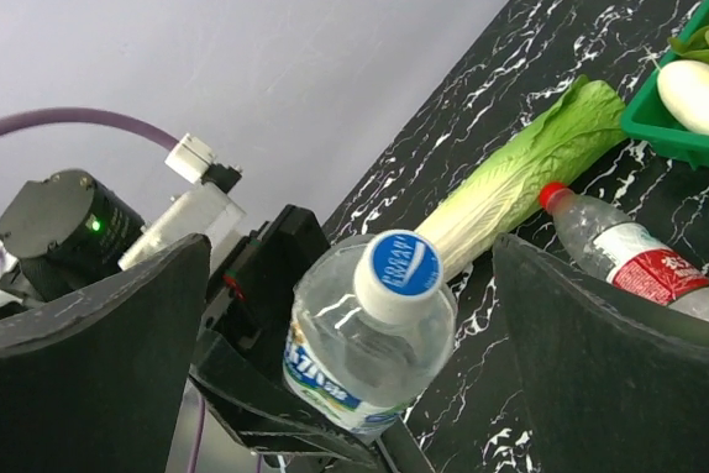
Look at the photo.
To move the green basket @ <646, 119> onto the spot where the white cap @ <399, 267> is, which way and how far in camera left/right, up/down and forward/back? left by 26.3 centimeters / down by 9.3 centimeters / back by 29.1 centimeters
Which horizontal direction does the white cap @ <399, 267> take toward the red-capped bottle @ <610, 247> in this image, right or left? right
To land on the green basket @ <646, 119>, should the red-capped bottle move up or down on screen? up
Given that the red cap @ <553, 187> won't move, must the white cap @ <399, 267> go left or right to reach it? right
